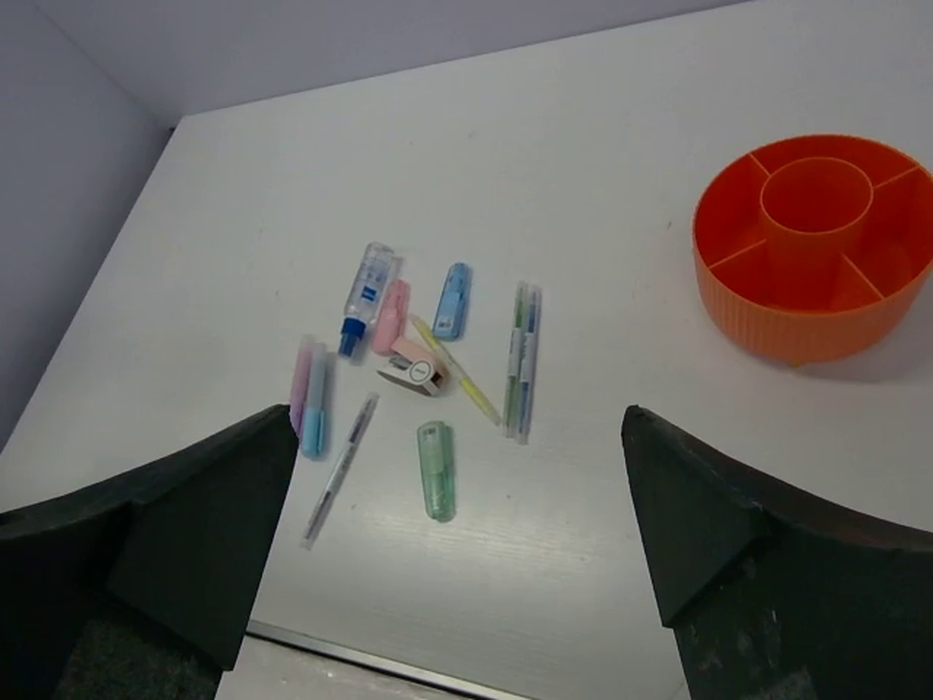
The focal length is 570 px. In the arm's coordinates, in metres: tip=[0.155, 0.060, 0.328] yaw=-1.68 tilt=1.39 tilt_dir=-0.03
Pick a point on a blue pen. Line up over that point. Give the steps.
Blue pen: pixel (452, 306)
Where the gripper would land: (637, 570)
Gap right in the image ~ -0.144 m
Gap up in the image ~ 0.244 m
Image right, in the arm's axes = (cos(yaw), sin(yaw)) = (cos(-1.68), sin(-1.68)) = (-0.109, -0.994)
Image up, in the arm's axes = (-sin(yaw), cos(yaw)) = (0.994, -0.109)
Move = gap right * image right + gap up * image up = -0.144 * (-0.109, -0.994) + 0.244 * (0.994, -0.109) = (0.258, 0.117) m
New position = tip + move = (0.155, 0.060) + (0.258, 0.117) = (0.413, 0.177) m
Length of the move = sqrt(0.258**2 + 0.117**2) = 0.283 m
Lined up already (within 0.02 m)? 0.283 >= 0.02, so no
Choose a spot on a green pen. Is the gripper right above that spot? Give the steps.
Green pen: pixel (435, 441)
Where the gripper would land: (637, 570)
Gap right in the image ~ -0.157 m
Gap up in the image ~ 0.111 m
Image right, in the arm's axes = (cos(yaw), sin(yaw)) = (cos(-1.68), sin(-1.68)) = (-0.109, -0.994)
Image up, in the arm's axes = (-sin(yaw), cos(yaw)) = (0.994, -0.109)
Move = gap right * image right + gap up * image up = -0.157 * (-0.109, -0.994) + 0.111 * (0.994, -0.109) = (0.127, 0.144) m
New position = tip + move = (0.155, 0.060) + (0.127, 0.144) = (0.282, 0.204) m
Length of the move = sqrt(0.127**2 + 0.144**2) = 0.192 m
Lined up (within 0.02 m)? 0.192 >= 0.02, so no
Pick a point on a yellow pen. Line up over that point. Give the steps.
Yellow pen: pixel (419, 324)
Where the gripper would land: (637, 570)
Gap right in the image ~ -0.186 m
Gap up in the image ~ 0.238 m
Image right, in the arm's axes = (cos(yaw), sin(yaw)) = (cos(-1.68), sin(-1.68)) = (-0.109, -0.994)
Image up, in the arm's axes = (-sin(yaw), cos(yaw)) = (0.994, -0.109)
Move = gap right * image right + gap up * image up = -0.186 * (-0.109, -0.994) + 0.238 * (0.994, -0.109) = (0.257, 0.159) m
New position = tip + move = (0.155, 0.060) + (0.257, 0.159) = (0.412, 0.219) m
Length of the move = sqrt(0.257**2 + 0.159**2) = 0.302 m
Lined up already (within 0.02 m)? 0.302 >= 0.02, so no
